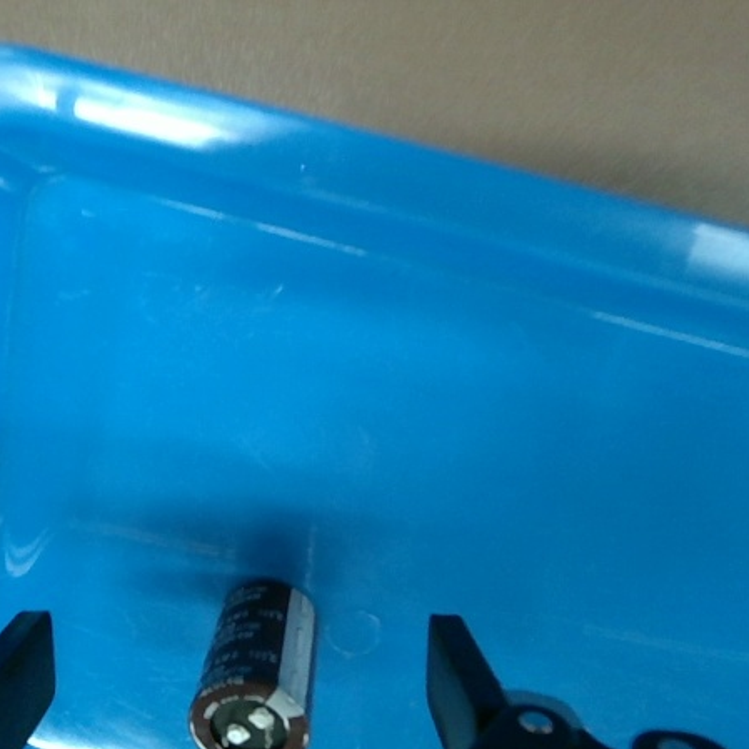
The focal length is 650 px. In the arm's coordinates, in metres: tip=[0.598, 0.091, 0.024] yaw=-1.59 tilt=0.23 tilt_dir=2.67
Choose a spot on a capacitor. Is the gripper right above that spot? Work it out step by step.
Capacitor: at (261, 676)
Going straight down, the gripper lands at: (239, 652)
Offset right in the image ≈ 0.006 m
Offset up in the image ≈ 0.000 m
Image right, in the arm's axes = (cos(yaw), sin(yaw)) = (cos(-1.59), sin(-1.59)) = (-0.019, -1.000)
Image up, in the arm's axes = (-sin(yaw), cos(yaw)) = (1.000, -0.019)
Move = offset right × image right + offset up × image up = 0.006 × (-0.019, -1.000) + 0.000 × (1.000, -0.019) = (0.000, -0.006) m
New position = tip + move = (0.598, 0.091) + (0.000, -0.006) = (0.598, 0.085) m
Distance to move = √(0.000² + (-0.006)²) = 0.006 m
Lined up (within 0.02 m)? 0.006 < 0.02, so yes
